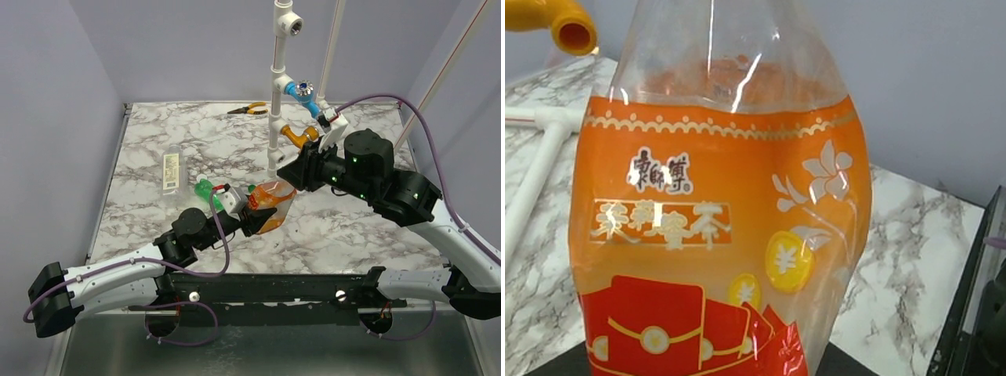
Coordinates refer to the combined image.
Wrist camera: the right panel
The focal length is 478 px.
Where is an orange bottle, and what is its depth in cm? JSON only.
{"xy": [720, 250], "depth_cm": 7.3}
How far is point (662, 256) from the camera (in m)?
0.071
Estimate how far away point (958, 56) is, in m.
0.612
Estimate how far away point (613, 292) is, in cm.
7.2
